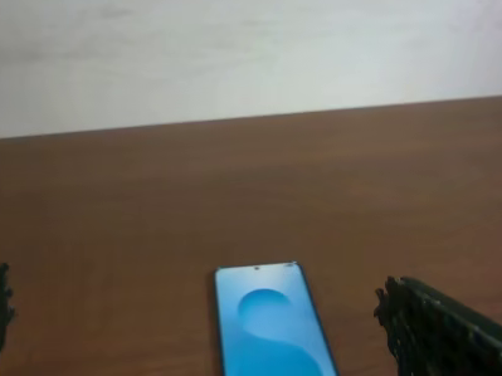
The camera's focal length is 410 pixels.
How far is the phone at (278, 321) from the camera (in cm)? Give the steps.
Real size ≈ 7.4 cm
Edge pixels: (219, 326), (318, 318)
Apparent size = sqrt((318 - 219)^2 + (326 - 318)^2) = 99 px
Depth = focal length * real size / apparent size = 410 * 7.4 / 99 = 30.6 cm
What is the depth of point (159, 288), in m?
0.347
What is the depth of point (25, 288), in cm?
35.2
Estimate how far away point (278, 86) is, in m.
0.621
